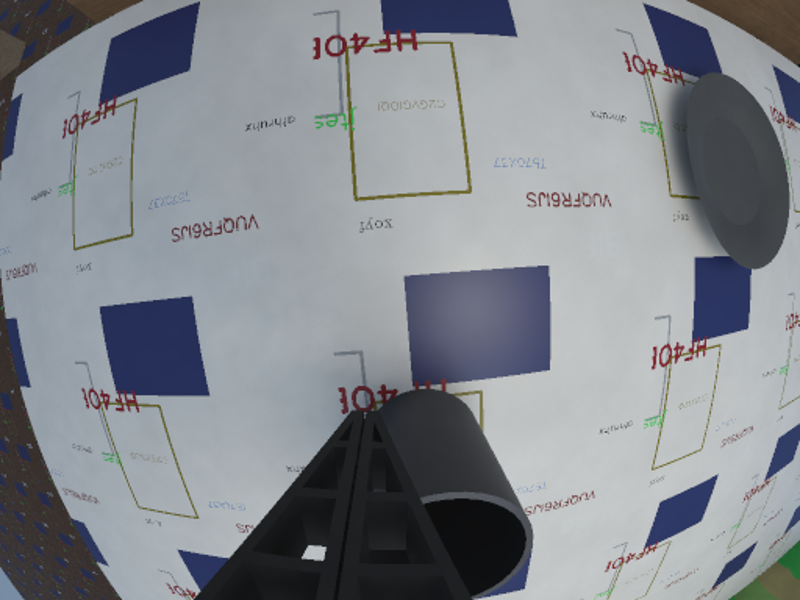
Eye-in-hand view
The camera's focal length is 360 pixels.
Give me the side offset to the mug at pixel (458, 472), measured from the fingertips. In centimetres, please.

For the mug at pixel (458, 472): 3.3 cm to the right.

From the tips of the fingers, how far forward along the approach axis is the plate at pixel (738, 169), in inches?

4.3 in along the approach axis.

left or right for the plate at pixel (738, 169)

Looks like right.

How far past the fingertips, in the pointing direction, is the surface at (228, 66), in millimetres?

110 mm from the fingertips.

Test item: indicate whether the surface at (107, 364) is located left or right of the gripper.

Left, I think.

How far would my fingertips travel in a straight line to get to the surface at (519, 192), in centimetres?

15.5 cm.

